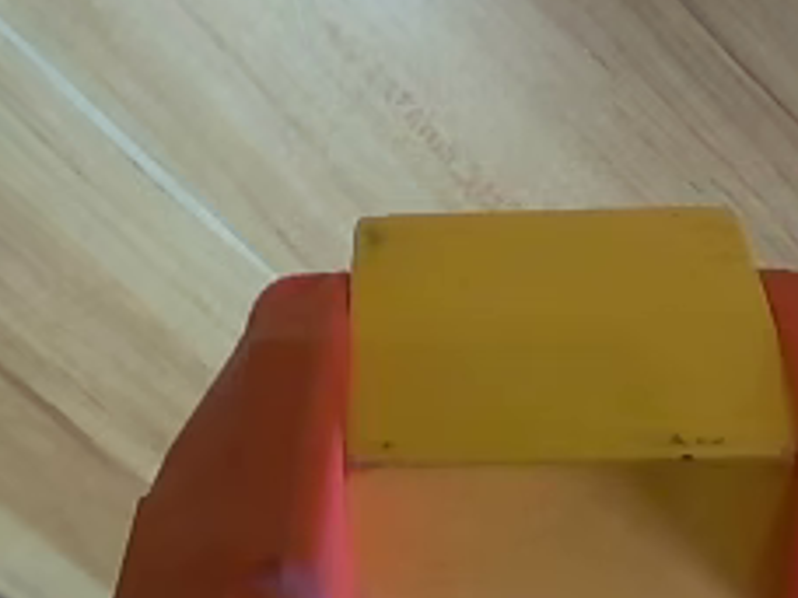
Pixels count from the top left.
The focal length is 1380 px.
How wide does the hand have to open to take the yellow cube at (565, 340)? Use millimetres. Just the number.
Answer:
40
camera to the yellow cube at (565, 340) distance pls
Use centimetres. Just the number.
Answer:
13.1
